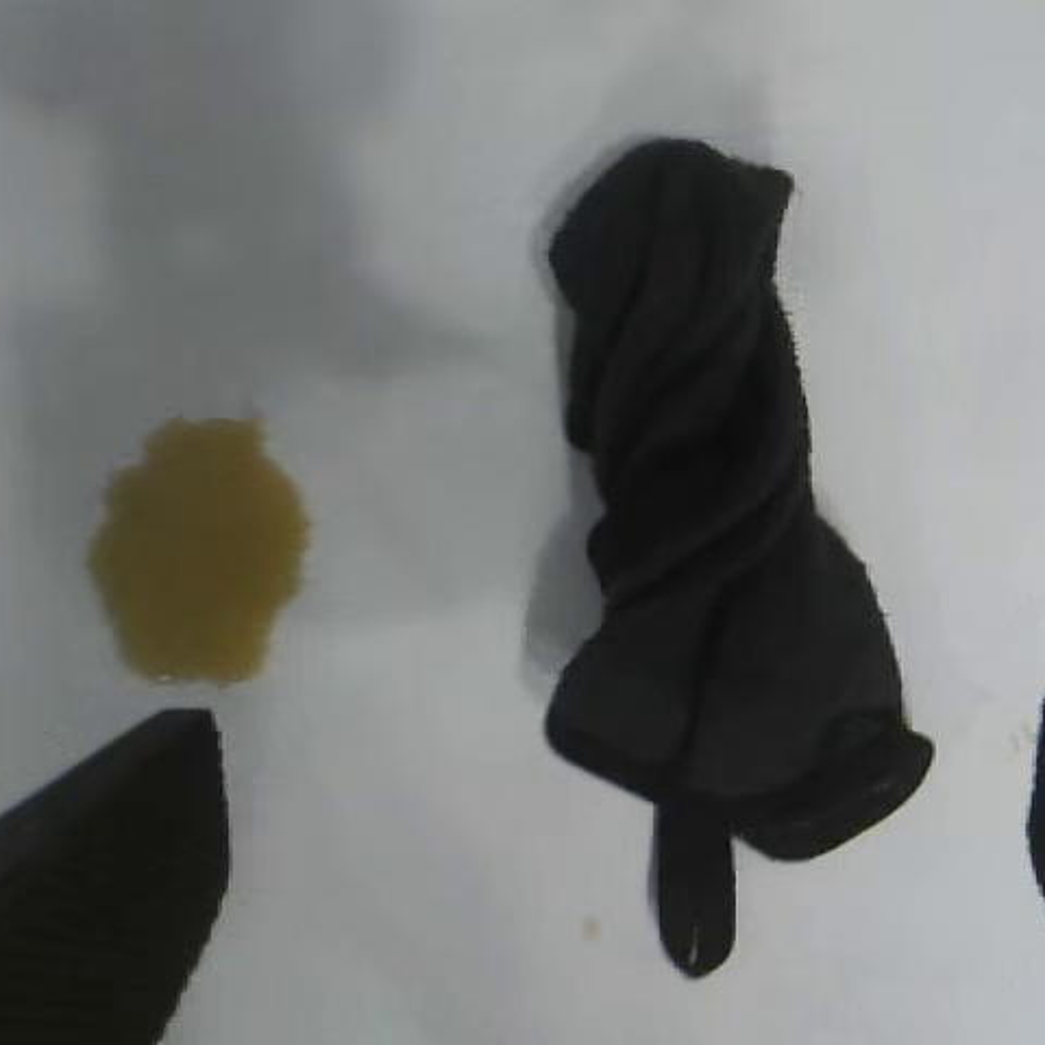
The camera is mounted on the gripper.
1. How far into the scene is the yellowish-brown stain at 197,549, counting from the camera? [centimetres] Digits only.
24.4
2. Calculate the distance from the yellowish-brown stain at 197,549 to the black rag at 734,686. [centimetres] Digits only.
12.2
3. how wide the yellowish-brown stain at 197,549 is? [centimetres] Digits only.
4.7
4. How far away from the viewer does the black rag at 734,686 sit? [centimetres] Digits only.
20.1
